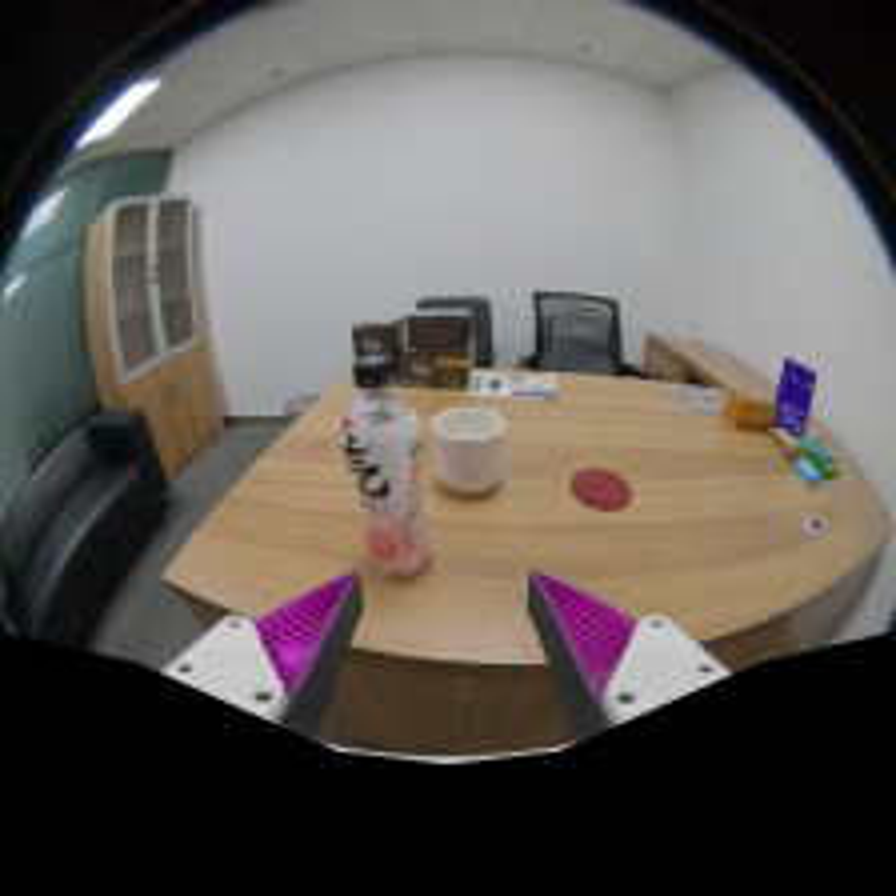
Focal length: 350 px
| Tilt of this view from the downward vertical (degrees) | 59 |
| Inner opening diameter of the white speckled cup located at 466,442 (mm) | 83 |
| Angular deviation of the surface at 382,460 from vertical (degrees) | 4 |
